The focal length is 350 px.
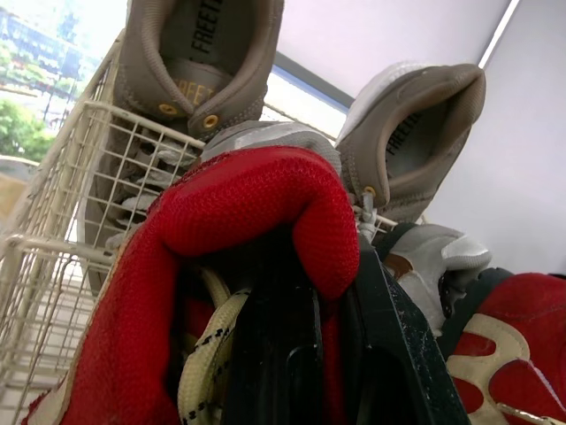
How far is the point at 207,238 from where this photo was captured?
0.205 feet

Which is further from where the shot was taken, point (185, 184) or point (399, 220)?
point (399, 220)

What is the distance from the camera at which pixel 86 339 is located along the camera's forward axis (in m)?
0.06

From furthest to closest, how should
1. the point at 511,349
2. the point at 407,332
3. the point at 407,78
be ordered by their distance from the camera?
the point at 407,78, the point at 511,349, the point at 407,332

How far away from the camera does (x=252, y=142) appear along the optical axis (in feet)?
0.46

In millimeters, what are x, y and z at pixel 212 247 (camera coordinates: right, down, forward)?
(-13, 6, 64)

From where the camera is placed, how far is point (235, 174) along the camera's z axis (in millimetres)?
63

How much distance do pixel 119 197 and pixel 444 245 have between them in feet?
0.58

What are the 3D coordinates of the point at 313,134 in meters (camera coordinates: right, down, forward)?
(0.012, -0.032, 0.144)

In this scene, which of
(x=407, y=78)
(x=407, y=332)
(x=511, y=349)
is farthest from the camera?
(x=407, y=78)

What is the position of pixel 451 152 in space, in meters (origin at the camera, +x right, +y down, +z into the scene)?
(0.112, -0.041, 0.235)

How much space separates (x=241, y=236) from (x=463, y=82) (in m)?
0.20

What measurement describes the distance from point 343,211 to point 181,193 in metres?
0.03

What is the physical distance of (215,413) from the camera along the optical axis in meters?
0.06

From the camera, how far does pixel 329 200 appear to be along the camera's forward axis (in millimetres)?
63

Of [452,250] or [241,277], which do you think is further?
[452,250]

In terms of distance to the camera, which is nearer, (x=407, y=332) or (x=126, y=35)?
(x=407, y=332)

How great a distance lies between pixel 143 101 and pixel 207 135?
34 millimetres

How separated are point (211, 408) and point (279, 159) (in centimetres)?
4.6

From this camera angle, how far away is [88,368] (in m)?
0.06

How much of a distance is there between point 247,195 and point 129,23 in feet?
0.45

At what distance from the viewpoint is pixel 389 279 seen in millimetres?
70

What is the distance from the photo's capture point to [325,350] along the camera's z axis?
0.214ft
